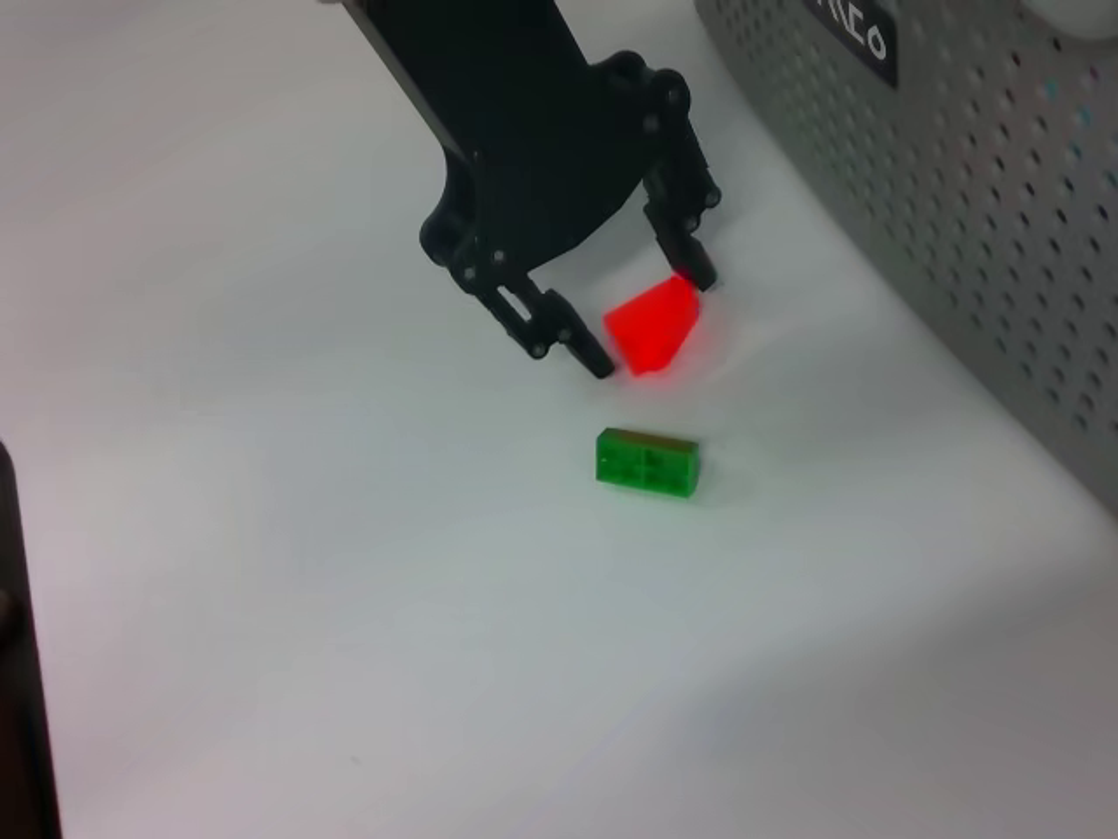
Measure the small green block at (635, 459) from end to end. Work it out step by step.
Actual span ~ 3.3 cm
Opposite edges: (598, 453), (698, 471)
Apparent span = sqrt((698 - 598)**2 + (471 - 453)**2) = 102 px
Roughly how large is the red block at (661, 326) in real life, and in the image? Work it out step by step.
Actual span ~ 3.3 cm
Opposite edges: (618, 351), (700, 304)
Apparent span = sqrt((700 - 618)**2 + (351 - 304)**2) = 95 px
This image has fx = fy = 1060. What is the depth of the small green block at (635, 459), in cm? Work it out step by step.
Distance from the camera = focal length * actual span / apparent span = 1060 * 3.3 / 102 = 34.3 cm
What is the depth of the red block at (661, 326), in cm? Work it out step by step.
Distance from the camera = focal length * actual span / apparent span = 1060 * 3.3 / 95 = 36.8 cm
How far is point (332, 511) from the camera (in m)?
0.367
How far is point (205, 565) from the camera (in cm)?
36.8
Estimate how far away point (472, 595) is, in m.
0.337
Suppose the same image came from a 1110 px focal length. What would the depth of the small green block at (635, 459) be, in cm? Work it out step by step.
Distance from the camera = focal length * actual span / apparent span = 1110 * 3.3 / 102 = 35.9 cm
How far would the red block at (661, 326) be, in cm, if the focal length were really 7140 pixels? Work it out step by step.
Distance from the camera = focal length * actual span / apparent span = 7140 * 3.3 / 95 = 248.0 cm
